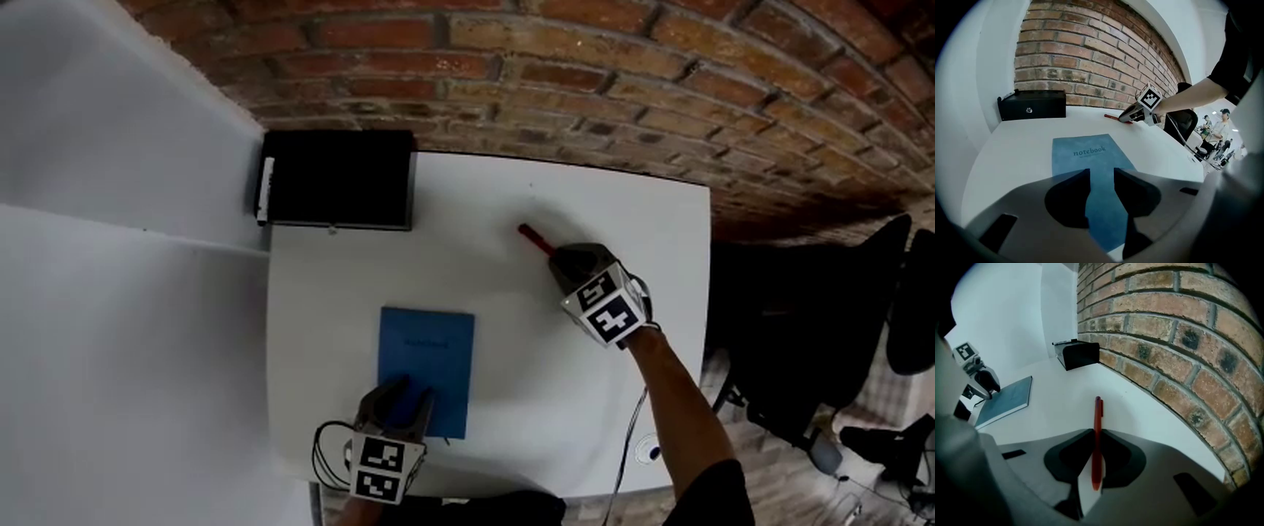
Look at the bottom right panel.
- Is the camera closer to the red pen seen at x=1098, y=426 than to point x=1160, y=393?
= Yes.
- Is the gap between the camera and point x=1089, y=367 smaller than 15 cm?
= No.
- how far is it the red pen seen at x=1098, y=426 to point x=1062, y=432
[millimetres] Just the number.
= 58
